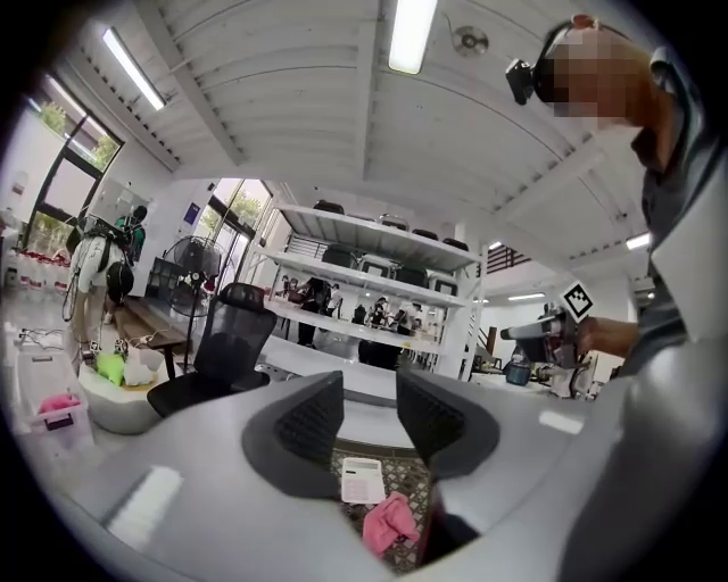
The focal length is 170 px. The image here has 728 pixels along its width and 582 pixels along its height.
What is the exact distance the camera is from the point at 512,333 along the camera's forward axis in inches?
10.44

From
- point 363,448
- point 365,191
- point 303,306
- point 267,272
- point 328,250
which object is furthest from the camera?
point 267,272

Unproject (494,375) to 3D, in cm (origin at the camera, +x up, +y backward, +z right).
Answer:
(-105.5, -168.4, 156.1)

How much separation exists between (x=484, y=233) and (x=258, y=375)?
2.869 metres

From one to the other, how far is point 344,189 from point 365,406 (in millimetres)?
2592

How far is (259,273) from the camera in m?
6.218

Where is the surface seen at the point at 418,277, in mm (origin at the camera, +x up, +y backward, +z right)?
(106, -1481, 456)

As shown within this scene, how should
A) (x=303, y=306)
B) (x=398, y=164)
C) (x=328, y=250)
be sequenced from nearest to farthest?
(x=328, y=250) → (x=398, y=164) → (x=303, y=306)

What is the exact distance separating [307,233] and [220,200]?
4.141m

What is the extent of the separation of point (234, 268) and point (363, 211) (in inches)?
194.28

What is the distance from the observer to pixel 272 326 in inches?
41.14

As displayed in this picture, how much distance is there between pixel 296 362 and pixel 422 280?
1272 millimetres

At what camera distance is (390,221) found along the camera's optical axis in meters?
1.536

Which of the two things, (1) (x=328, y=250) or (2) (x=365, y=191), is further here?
(2) (x=365, y=191)

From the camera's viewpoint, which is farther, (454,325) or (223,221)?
(223,221)

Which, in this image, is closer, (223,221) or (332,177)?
(332,177)

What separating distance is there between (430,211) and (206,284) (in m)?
5.492

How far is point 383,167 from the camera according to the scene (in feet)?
6.053

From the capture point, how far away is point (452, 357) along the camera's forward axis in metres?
1.688

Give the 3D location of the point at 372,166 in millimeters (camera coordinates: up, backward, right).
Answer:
(1554, -1883, 74)

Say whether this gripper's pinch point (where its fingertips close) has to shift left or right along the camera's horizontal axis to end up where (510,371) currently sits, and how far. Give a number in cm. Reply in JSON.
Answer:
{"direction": "right", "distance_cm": 154.1}

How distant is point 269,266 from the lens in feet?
20.410

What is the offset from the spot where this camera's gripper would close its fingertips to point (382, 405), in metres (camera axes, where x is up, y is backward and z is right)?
(-1.230, -1.577, 0.171)

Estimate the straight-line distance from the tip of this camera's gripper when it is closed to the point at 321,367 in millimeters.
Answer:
1405

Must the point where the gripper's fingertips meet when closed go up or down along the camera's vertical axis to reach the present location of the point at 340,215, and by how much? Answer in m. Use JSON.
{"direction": "up", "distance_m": 0.653}

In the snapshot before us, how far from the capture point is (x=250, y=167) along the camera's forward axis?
6.232ft

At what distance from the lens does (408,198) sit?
1971 millimetres
